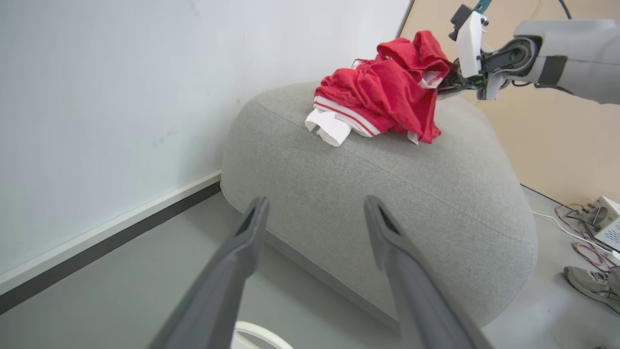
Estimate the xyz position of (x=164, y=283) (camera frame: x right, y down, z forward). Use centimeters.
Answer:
(-27.6, 18.7, 43.8)

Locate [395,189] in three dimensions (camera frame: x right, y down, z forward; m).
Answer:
(0.124, 0.007, 0.341)

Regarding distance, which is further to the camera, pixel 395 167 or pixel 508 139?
pixel 508 139

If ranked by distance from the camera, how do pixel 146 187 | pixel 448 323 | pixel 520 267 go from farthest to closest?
pixel 146 187, pixel 520 267, pixel 448 323

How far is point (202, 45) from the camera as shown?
423mm

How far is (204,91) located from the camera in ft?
1.558

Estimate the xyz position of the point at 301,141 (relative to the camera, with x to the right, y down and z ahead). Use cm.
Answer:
(-1.4, -7.0, 38.3)

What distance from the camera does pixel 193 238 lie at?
1.754 feet

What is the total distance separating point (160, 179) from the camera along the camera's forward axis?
486 millimetres

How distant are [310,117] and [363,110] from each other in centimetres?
8.2

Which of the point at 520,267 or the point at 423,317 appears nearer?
the point at 423,317

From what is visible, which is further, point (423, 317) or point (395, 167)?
point (395, 167)

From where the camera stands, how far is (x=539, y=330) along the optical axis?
58.9 cm

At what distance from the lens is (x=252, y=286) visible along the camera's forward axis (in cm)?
48.4

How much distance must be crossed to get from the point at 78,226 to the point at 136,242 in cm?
11.8

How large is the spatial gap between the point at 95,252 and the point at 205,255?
0.637ft

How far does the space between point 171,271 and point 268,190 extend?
26.0 centimetres

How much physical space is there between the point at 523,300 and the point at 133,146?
3.462 ft

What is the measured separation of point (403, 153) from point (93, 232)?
0.545 metres

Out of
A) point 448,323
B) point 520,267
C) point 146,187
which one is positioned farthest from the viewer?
point 146,187

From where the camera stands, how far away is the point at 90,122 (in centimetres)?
32.9

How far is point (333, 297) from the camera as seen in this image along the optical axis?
51.0 centimetres

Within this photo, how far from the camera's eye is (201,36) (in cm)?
41.1
